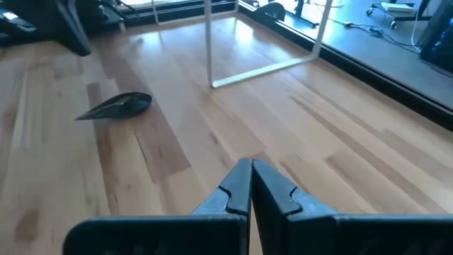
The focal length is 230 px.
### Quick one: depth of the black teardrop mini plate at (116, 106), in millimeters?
298 mm

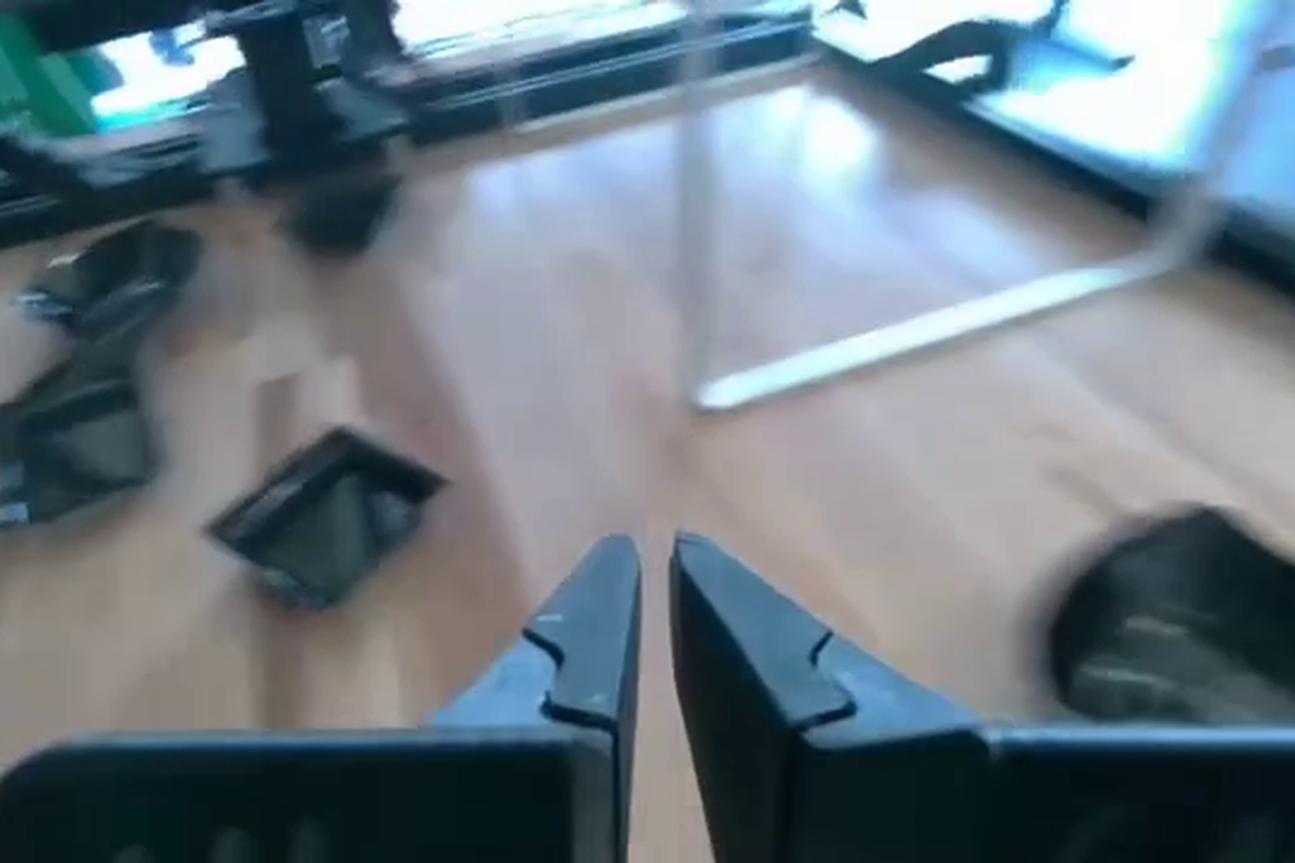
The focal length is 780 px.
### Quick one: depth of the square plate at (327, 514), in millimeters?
271 mm

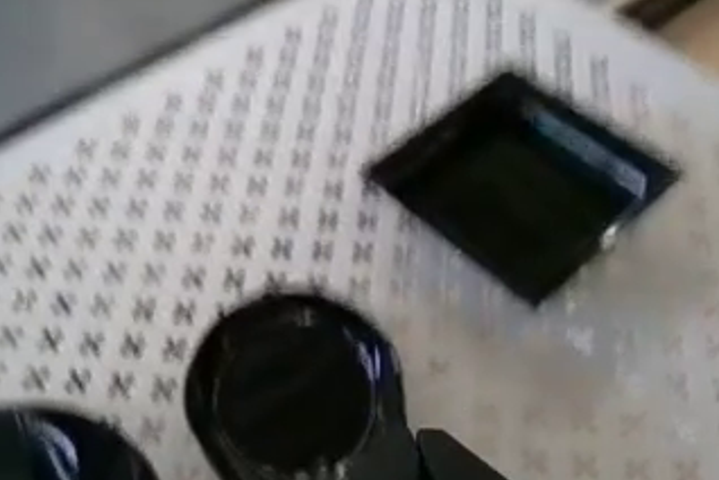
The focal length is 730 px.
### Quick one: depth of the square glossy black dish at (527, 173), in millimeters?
205 mm

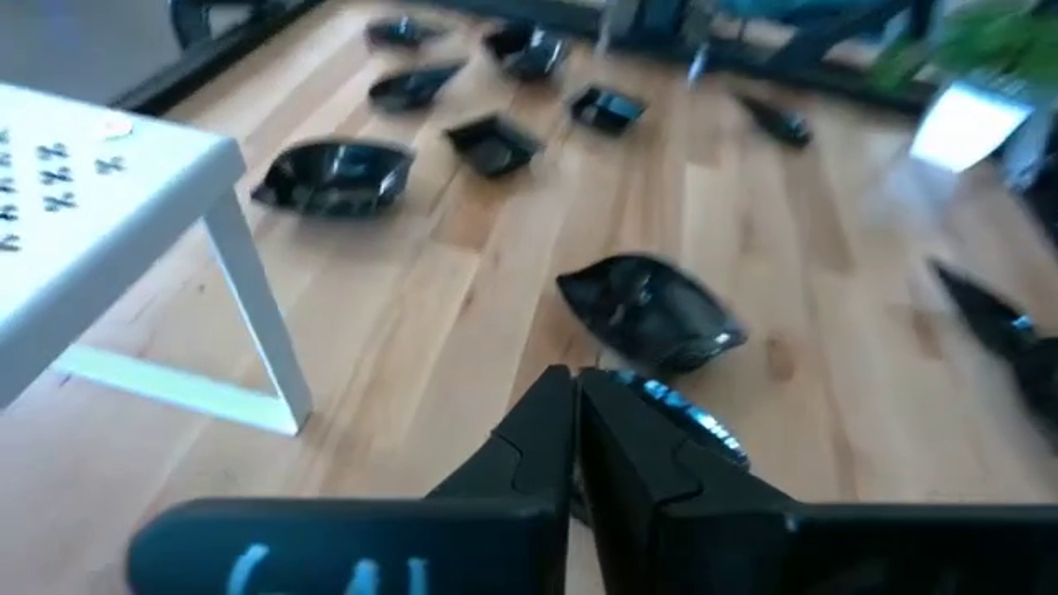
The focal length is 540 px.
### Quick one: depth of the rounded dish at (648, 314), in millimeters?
308 mm

